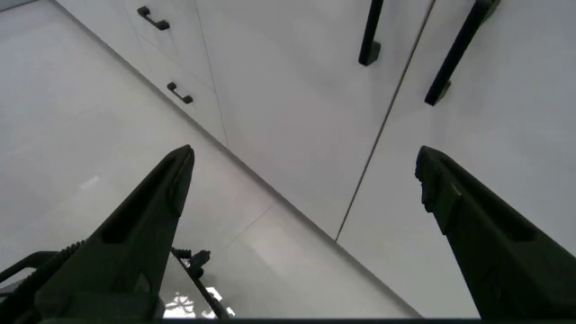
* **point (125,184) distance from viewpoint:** 89 cm.
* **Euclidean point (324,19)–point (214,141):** 71 cm.
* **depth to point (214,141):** 97 cm.
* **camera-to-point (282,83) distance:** 46 cm.
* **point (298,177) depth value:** 62 cm.
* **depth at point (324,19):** 33 cm.
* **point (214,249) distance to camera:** 78 cm.
